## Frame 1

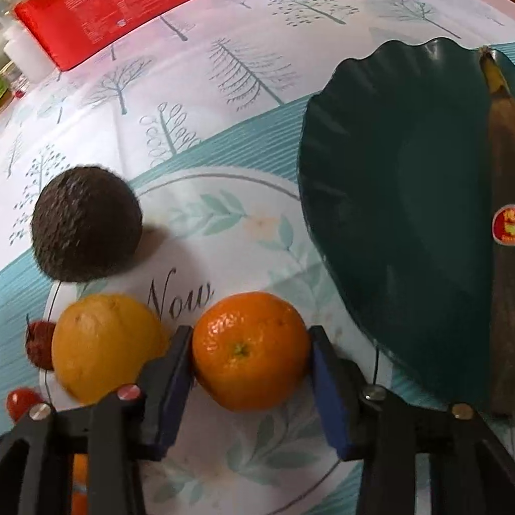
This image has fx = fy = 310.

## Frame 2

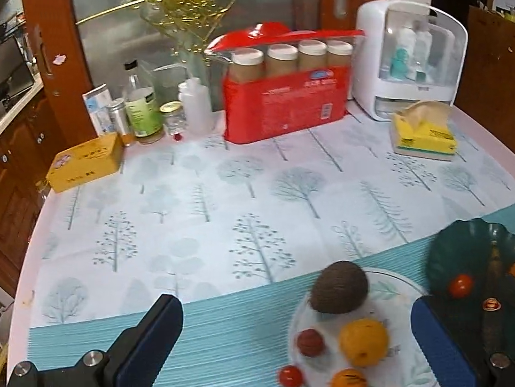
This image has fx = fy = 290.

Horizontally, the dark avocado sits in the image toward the right.
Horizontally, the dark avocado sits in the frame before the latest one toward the left.
